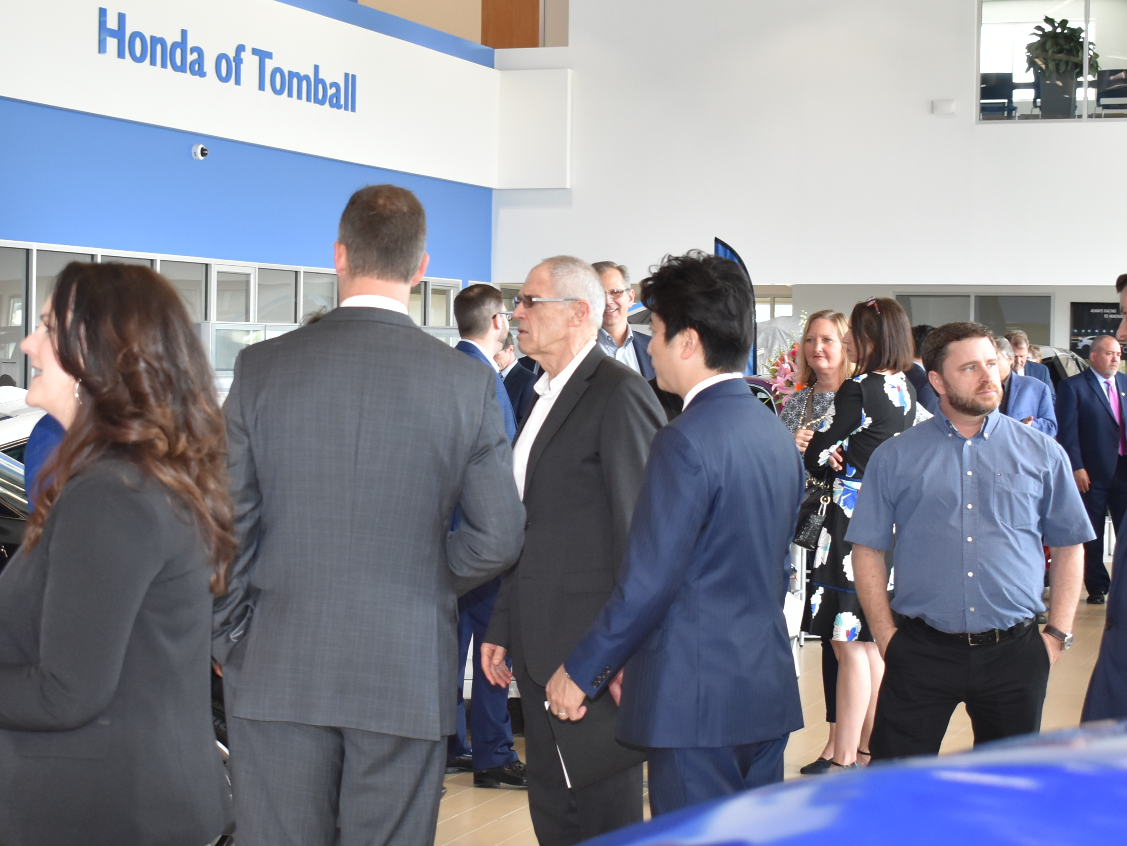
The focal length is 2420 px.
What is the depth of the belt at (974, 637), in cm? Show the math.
Edge pixels: (896, 622), (1037, 626)
True span ≈ 33.7 cm
Apparent span = √((1037 - 896)² + (626 - 622)²) = 141 px
Distance = focal length × true span / apparent span = 2420 × 33.7 / 141 = 578.4 cm
